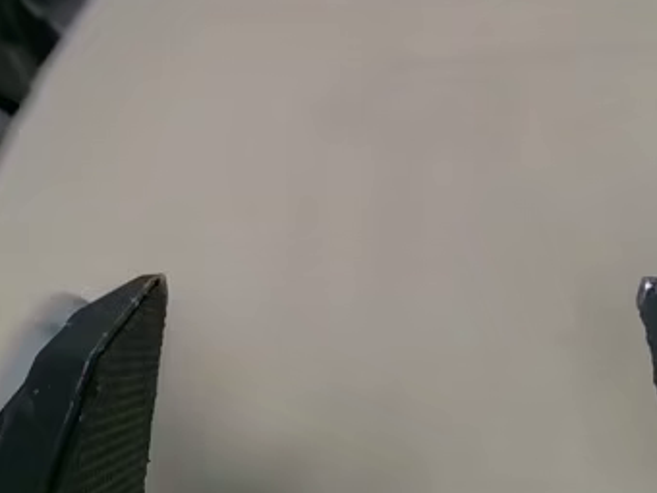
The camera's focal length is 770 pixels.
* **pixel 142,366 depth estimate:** 93mm
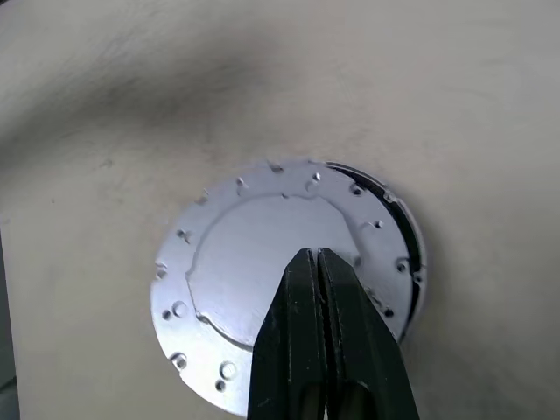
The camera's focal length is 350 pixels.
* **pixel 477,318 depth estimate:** 116mm
